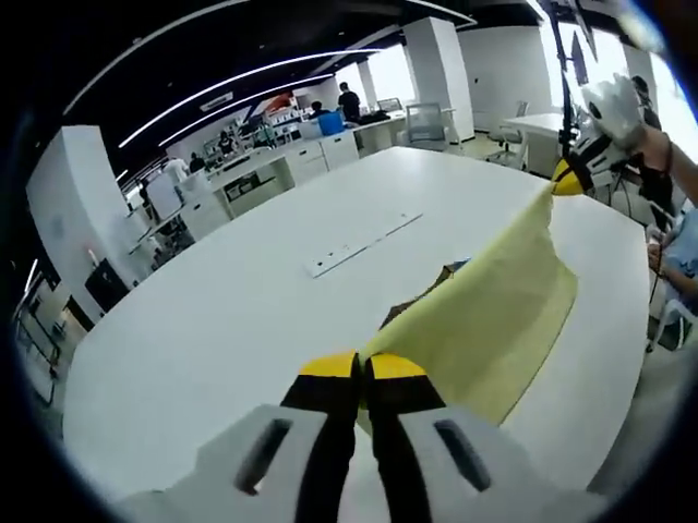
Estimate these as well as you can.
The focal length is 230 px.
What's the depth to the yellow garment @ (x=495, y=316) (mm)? 144 mm
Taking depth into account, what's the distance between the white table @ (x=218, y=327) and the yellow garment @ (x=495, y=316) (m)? 0.460 m
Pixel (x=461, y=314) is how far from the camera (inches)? 5.1 in
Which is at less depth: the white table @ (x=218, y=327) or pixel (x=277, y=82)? The white table @ (x=218, y=327)
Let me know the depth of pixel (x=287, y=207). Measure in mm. 773 mm
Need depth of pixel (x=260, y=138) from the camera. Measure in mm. 4596 mm
